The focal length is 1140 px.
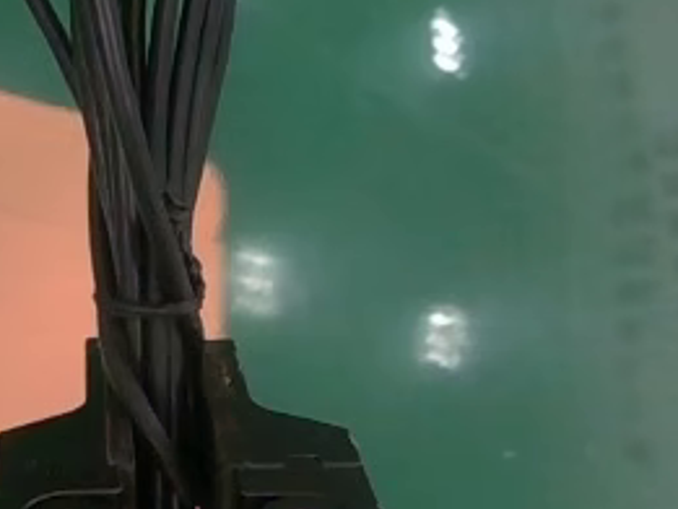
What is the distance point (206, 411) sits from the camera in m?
0.138

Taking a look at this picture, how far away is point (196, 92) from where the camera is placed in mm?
140

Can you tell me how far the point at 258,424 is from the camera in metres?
0.134

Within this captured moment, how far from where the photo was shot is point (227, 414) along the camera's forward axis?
0.136 meters

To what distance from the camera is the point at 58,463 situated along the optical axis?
124 mm
